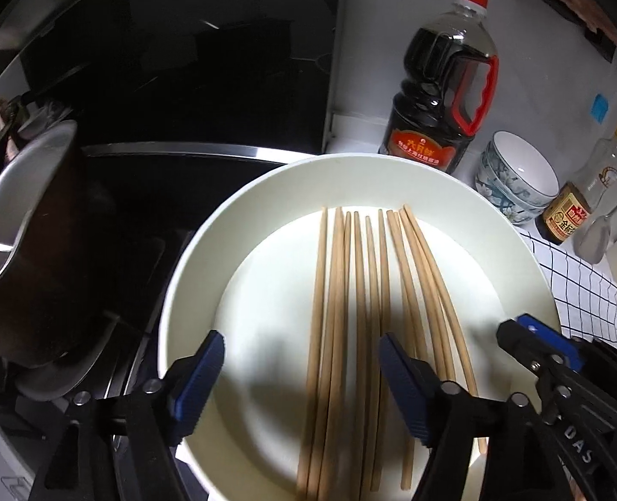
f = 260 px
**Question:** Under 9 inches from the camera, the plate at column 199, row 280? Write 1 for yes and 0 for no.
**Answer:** 1

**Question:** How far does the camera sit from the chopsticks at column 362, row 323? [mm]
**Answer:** 186 millimeters.

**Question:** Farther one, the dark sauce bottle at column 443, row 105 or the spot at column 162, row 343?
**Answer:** The dark sauce bottle at column 443, row 105.

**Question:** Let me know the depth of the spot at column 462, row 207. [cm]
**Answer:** 21.5 centimeters.

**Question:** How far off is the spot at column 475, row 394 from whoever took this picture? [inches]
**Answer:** 6.0 inches.

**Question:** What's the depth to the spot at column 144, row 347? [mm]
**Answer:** 182 millimeters.

